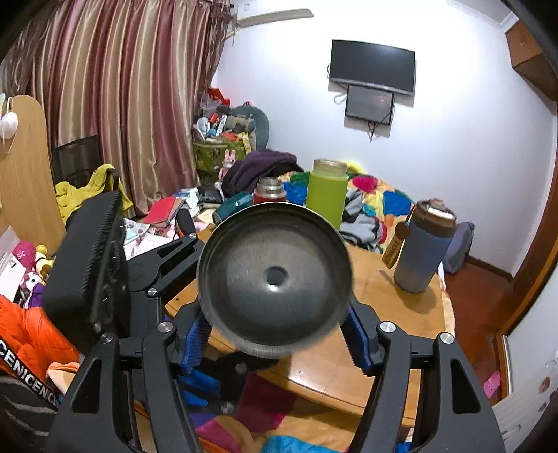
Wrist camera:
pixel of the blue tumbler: (425,247)
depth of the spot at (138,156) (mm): 1438
